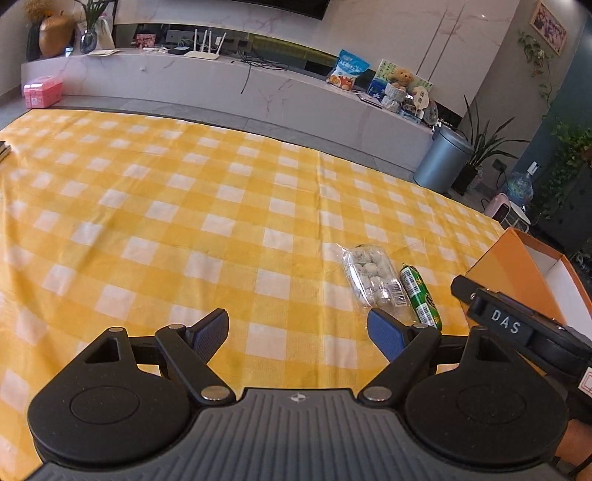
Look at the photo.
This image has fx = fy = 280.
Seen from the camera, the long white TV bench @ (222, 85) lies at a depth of 1271 millimeters.
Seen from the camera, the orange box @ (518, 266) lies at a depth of 220 millimeters.
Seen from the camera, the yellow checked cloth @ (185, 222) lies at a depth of 248 millimeters.
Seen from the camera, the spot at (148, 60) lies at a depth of 1119 millimeters.
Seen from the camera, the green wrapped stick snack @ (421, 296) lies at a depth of 254 millimeters.
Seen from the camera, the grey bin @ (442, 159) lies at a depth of 1360 millimeters.
